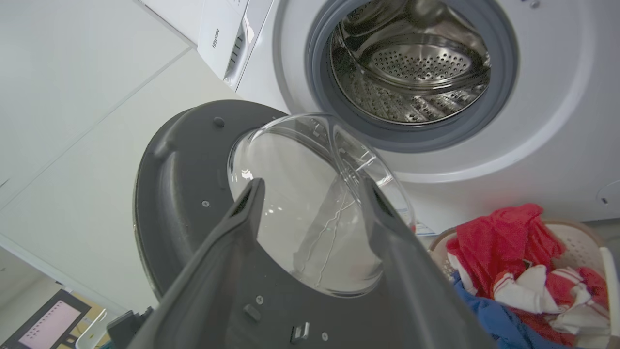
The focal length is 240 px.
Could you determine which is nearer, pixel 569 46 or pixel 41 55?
pixel 569 46

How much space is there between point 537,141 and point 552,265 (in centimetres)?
24.7

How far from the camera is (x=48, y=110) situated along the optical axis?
89.1cm

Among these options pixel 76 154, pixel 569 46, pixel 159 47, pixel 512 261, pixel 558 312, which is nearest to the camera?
pixel 569 46

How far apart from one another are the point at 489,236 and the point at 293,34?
54.3 cm

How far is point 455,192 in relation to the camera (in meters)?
0.528

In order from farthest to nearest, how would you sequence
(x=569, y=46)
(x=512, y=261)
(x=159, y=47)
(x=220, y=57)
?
(x=159, y=47) > (x=220, y=57) > (x=512, y=261) > (x=569, y=46)

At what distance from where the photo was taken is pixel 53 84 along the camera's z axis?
926 mm

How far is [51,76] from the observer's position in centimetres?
93.1

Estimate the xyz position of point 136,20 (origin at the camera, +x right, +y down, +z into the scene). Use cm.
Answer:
(-90.2, -79.8, 122.4)

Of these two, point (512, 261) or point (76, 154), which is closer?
point (512, 261)

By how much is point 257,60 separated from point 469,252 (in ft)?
1.945

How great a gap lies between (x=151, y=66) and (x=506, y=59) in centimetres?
139.9

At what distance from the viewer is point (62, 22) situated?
102.4cm

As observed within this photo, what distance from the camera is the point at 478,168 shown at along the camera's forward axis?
464mm

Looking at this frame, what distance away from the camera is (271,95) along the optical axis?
552 millimetres

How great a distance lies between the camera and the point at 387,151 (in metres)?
0.553

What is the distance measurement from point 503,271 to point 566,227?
143 mm

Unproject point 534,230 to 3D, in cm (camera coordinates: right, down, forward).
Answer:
(40.4, 10.6, 40.5)

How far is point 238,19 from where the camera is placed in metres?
0.442

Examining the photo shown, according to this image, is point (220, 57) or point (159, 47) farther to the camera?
point (159, 47)

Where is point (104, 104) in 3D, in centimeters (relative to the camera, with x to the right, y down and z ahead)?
(-87.4, -28.5, 100.2)

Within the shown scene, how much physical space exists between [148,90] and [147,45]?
11.10 inches
